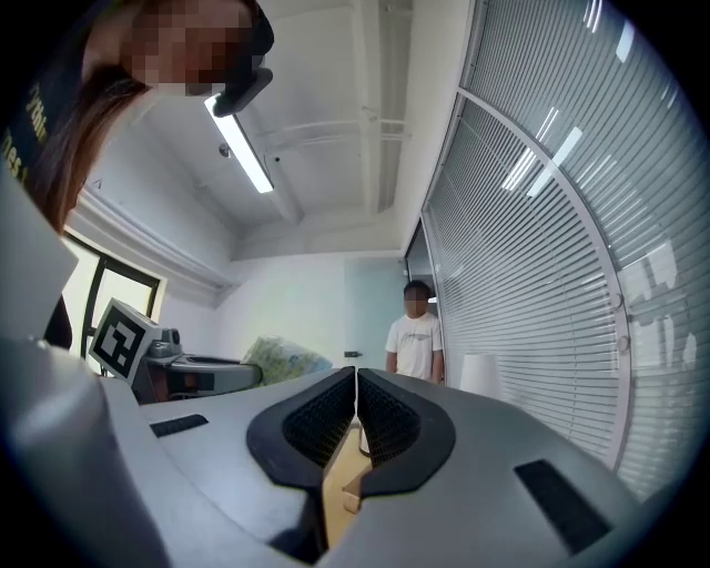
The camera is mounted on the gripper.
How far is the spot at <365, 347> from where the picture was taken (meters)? ~2.02 metres.
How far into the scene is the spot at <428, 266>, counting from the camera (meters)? ~1.60 metres.
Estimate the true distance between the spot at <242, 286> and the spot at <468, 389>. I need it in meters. ~3.11 metres.
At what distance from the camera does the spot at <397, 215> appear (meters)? ~2.64 metres.
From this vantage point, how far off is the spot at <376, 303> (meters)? ~2.20 metres.
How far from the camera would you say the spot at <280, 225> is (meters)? ~2.98 metres.
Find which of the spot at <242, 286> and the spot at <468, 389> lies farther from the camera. The spot at <242, 286>.
